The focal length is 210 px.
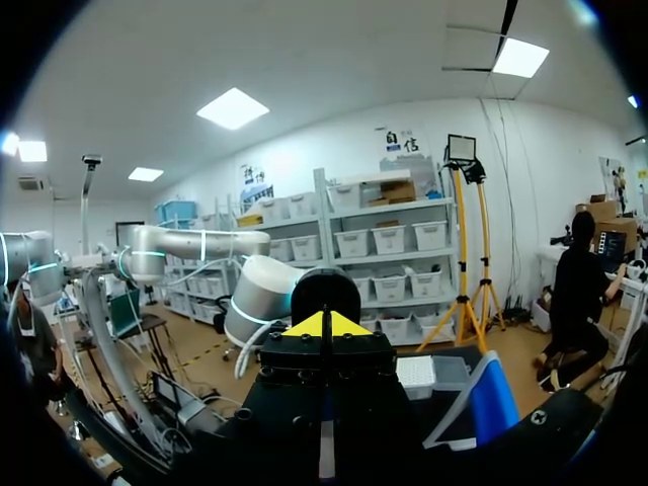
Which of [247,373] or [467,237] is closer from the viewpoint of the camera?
[247,373]

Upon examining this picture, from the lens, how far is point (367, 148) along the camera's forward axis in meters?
2.267

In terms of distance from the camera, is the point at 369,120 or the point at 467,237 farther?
the point at 369,120

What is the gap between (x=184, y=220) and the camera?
9.682 feet

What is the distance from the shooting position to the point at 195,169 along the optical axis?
330.1cm

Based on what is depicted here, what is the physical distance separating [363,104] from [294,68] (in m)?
1.023

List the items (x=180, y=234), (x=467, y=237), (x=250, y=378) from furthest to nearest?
1. (x=467, y=237)
2. (x=250, y=378)
3. (x=180, y=234)

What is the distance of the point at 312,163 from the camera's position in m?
2.505

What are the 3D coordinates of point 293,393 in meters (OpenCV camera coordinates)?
(-0.013, 0.058, 0.063)

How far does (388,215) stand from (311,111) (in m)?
1.505

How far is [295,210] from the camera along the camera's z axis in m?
2.072

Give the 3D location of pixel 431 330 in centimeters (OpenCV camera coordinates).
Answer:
(90.1, 81.8, 157.6)

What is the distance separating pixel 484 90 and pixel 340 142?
1963 mm

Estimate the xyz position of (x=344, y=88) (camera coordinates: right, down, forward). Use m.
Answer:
(0.170, -1.523, 1.819)

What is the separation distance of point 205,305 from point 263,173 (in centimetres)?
211.7

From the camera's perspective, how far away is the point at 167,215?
2.916 m

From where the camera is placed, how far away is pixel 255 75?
4.641ft

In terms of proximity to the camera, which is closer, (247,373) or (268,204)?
(247,373)

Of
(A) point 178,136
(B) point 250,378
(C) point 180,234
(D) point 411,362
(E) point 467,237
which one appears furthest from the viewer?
(A) point 178,136

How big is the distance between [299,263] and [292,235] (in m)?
0.520

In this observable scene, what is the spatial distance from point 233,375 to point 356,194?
6.708 ft

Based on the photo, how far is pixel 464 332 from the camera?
5.413ft

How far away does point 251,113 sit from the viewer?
1.984 metres
